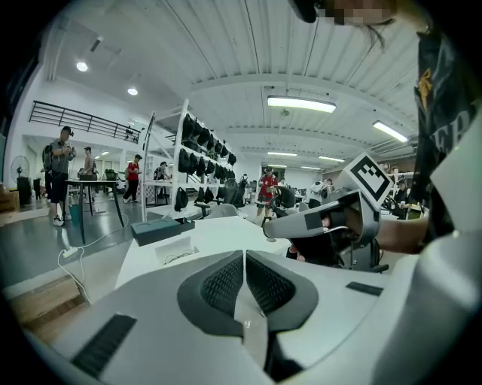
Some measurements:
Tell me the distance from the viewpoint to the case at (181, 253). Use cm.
42.8

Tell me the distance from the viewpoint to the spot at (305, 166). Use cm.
468.1

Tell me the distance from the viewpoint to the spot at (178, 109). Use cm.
106.4

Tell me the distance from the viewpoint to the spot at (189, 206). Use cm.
165.2

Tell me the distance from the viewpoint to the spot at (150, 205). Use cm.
262.3

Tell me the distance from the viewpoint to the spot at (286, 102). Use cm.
159.7

